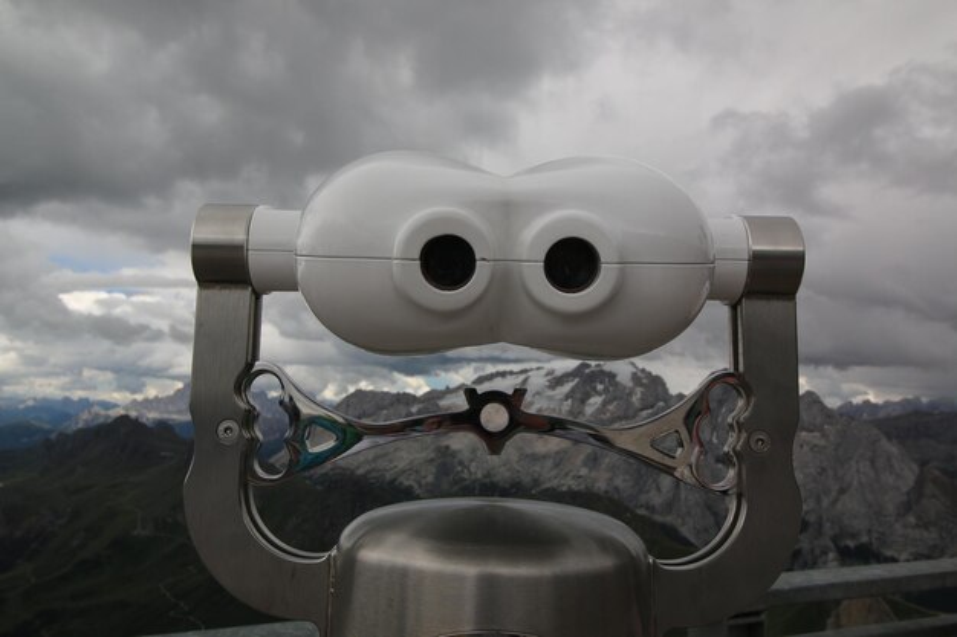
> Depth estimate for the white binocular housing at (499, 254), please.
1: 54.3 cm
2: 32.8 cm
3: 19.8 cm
1: 54.3 cm
